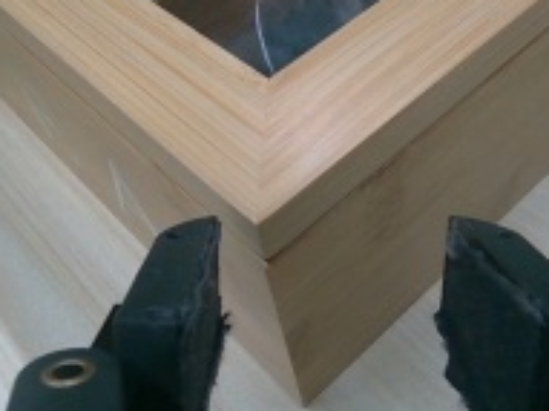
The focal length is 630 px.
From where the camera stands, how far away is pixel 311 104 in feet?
0.37

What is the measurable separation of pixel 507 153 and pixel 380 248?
0.05m

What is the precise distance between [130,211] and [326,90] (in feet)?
0.30

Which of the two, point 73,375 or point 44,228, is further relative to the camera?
point 44,228

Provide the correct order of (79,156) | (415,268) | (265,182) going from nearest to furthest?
(265,182), (415,268), (79,156)

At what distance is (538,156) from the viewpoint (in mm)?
184

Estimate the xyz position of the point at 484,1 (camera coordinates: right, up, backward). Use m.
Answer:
(0.041, 0.040, -0.124)

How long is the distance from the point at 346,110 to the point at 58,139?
0.12m

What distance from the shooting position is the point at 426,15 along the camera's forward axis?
0.12 meters

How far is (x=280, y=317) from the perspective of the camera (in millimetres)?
124

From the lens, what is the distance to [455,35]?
0.390 feet

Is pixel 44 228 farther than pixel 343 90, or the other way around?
pixel 44 228

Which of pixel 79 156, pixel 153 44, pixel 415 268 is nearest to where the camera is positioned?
pixel 153 44

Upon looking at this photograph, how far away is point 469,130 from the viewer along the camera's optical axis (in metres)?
0.14

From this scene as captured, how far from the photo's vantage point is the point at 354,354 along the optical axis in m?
0.17

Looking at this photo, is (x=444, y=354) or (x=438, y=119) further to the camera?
(x=444, y=354)

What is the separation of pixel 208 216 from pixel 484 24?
6.4 centimetres

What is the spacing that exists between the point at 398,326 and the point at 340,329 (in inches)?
1.31

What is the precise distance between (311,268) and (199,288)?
0.152 feet

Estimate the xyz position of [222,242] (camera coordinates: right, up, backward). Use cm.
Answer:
(-1.0, -0.7, -12.1)

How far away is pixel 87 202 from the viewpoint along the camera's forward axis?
0.22 m

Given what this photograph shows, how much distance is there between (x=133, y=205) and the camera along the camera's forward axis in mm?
175

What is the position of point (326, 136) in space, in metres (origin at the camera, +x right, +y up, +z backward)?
(0.009, 0.012, -0.108)
